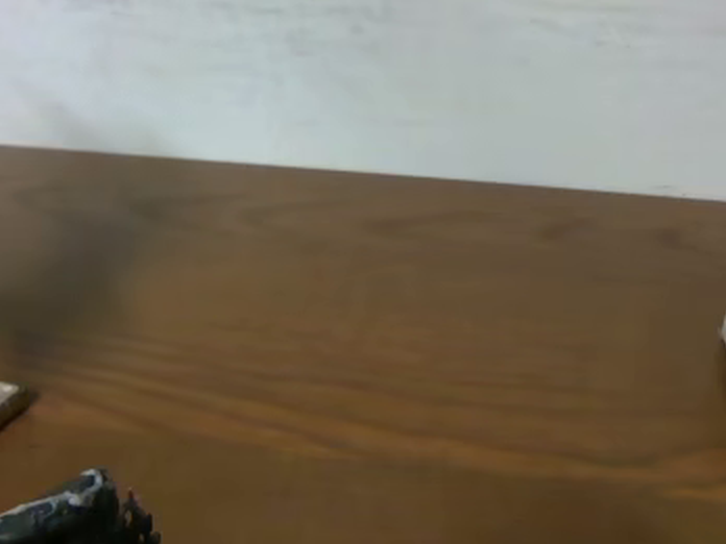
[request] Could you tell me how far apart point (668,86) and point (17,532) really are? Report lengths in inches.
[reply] ~22.3in
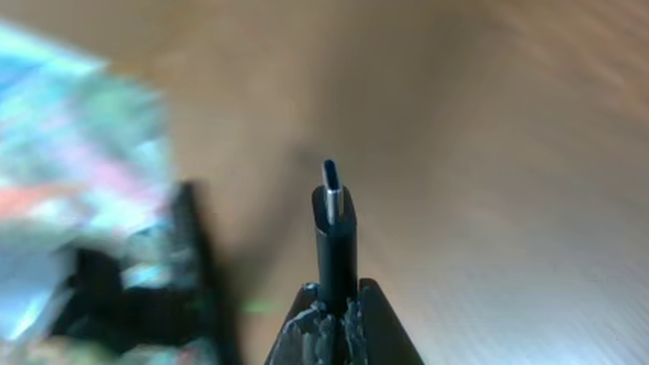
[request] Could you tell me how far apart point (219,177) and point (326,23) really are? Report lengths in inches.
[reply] ~9.4in
